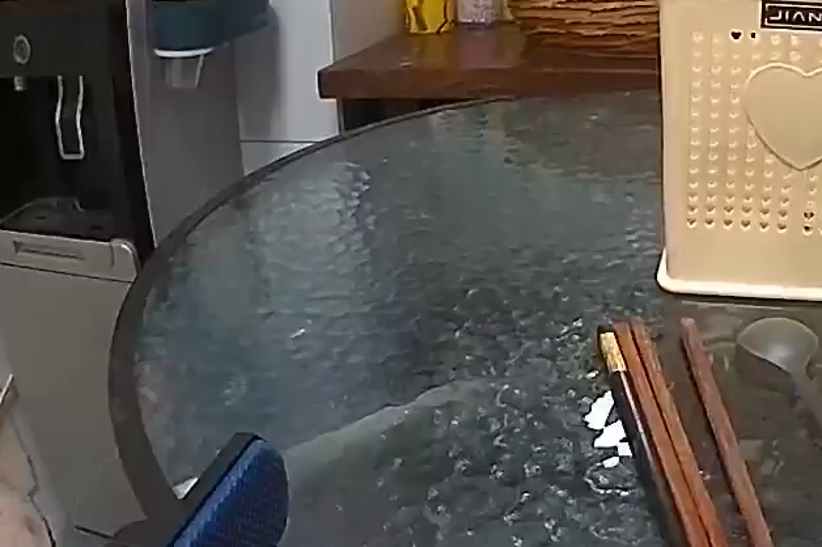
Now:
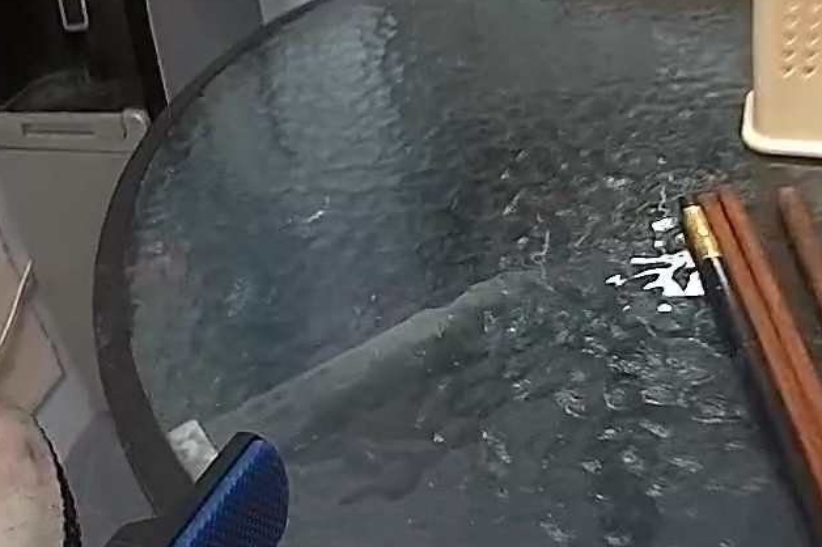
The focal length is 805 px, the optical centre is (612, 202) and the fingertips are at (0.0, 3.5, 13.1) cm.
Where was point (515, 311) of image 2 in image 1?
[459, 410]
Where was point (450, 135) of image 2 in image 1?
[413, 275]
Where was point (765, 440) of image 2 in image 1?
[650, 506]
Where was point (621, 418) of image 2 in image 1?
[536, 486]
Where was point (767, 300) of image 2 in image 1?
[660, 403]
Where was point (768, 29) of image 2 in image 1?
[676, 188]
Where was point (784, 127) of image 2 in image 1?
[691, 271]
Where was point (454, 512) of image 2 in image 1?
out of view
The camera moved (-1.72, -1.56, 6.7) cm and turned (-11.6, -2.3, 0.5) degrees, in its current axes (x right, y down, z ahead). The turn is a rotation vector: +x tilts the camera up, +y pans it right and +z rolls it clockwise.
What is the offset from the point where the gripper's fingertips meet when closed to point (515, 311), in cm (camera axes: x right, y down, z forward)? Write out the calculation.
In image 1: (459, 410)
Lens distortion: too large to triangulate
Depth by eye ≈ 25.9 cm
Right of the camera = (x − centre x) × depth ÷ focal length = (515 − 612) × 25.9 ÷ 805 = -3.1 cm
Down from the camera = (y − centre y) × depth ÷ focal length = (311 − 202) × 25.9 ÷ 805 = 3.5 cm
Offset = (right, down, depth) − fingertips = (-3.1, 3.5, 25.9) − (0.0, 3.5, 13.1) = (-3.1, 0.0, 12.8) cm
Between the fingers? no
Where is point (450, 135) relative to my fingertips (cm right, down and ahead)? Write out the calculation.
In image 1: (413, 275)
Lens distortion: too large to triangulate
Depth by eye ≈ 36.7 cm
Right of the camera = (x − centre x) × depth ÷ focal length = (450 − 612) × 36.7 ÷ 805 = -7.4 cm
Down from the camera = (y − centre y) × depth ÷ focal length = (135 − 202) × 36.7 ÷ 805 = -3.1 cm
Offset = (right, down, depth) − fingertips = (-7.4, -3.1, 36.7) − (0.0, 3.5, 13.1) = (-7.4, -6.6, 23.6) cm
Between the fingers? no
